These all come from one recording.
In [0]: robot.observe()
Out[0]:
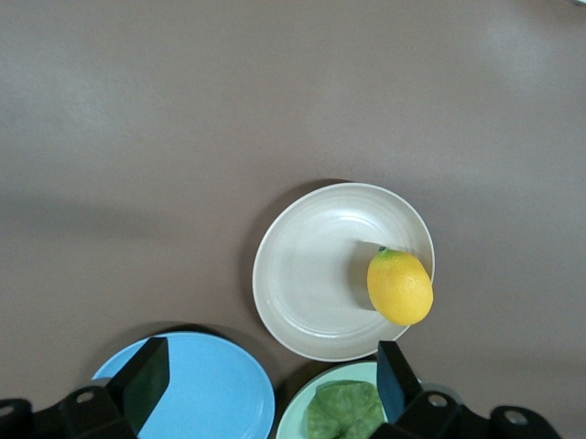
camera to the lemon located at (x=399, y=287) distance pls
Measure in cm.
Maybe 34.3 cm.
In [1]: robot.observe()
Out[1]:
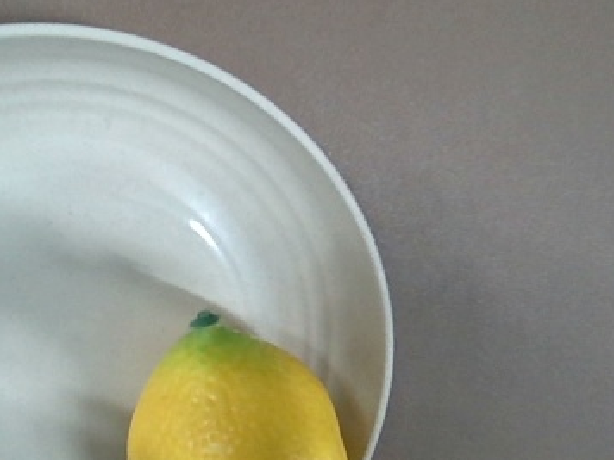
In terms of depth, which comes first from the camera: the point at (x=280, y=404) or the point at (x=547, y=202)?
Should be the point at (x=280, y=404).
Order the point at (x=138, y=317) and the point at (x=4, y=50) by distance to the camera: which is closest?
Pretty sure it's the point at (x=4, y=50).
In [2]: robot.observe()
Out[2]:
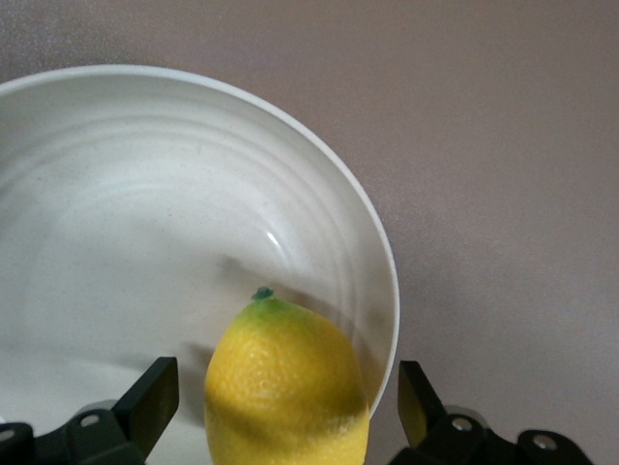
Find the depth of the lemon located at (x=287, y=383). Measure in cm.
Its depth is about 11.9 cm.
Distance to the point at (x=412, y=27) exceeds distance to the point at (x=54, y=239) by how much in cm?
I'd say 2.2 cm.
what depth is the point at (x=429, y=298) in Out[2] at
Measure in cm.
Estimated at 19.1 cm.
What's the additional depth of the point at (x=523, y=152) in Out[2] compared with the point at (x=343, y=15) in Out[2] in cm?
3.2 cm, approximately.
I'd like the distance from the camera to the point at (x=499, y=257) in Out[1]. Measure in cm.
Its depth is about 24.1 cm.
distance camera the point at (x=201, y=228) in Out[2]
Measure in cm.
It's roughly 15.2 cm from the lens.
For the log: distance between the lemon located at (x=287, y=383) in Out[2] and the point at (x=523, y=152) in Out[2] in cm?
I'd say 16.0 cm.
